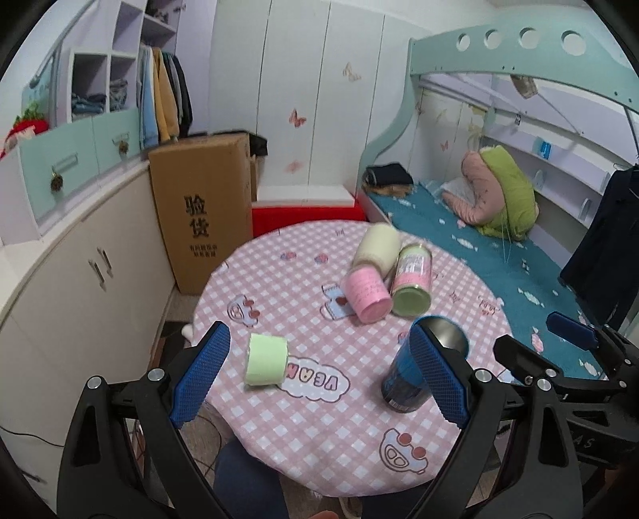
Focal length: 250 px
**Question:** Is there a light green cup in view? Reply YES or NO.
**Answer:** YES.

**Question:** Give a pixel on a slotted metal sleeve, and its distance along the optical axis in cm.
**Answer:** Not in frame.

